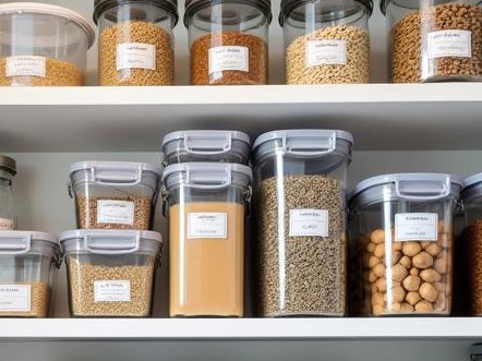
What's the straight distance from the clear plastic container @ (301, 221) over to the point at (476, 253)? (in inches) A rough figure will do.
8
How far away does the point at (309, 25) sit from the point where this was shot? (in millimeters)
1050
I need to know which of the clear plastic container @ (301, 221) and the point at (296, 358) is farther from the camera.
point at (296, 358)
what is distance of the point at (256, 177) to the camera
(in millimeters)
1073
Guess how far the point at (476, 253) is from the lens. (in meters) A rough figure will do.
1.05
